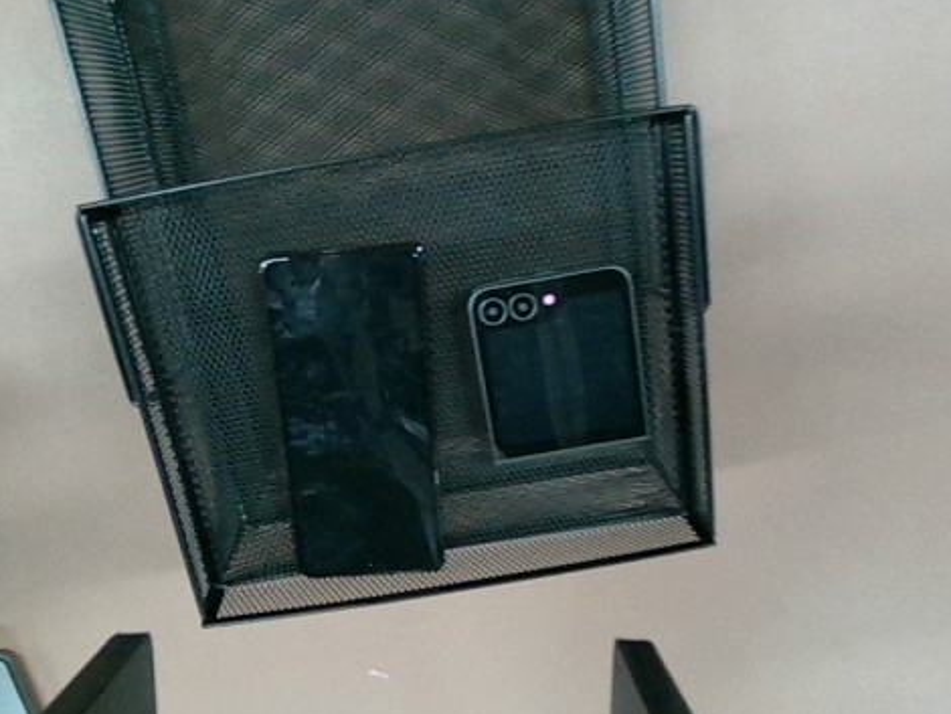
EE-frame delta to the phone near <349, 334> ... left: 2.8 cm; up: 5.5 cm; forward: 18.8 cm
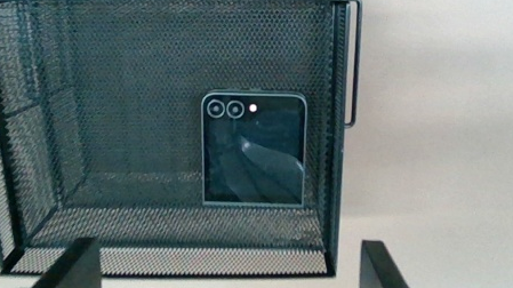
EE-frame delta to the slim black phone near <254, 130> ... right: 0.6 cm; up: 1.5 cm; forward: 14.2 cm
